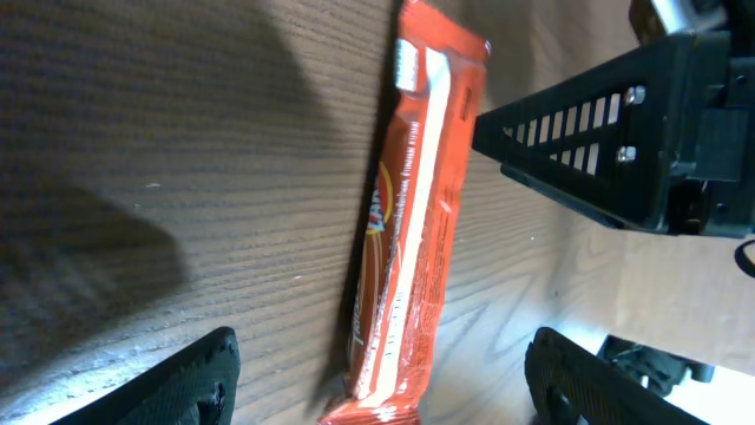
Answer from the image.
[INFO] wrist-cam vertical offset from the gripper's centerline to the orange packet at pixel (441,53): 0.062 meters up
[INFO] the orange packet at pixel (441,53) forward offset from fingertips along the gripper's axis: 0.099 meters
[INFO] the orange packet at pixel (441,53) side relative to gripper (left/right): right
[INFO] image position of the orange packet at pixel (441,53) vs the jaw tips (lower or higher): higher
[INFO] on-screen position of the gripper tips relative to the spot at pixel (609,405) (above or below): above
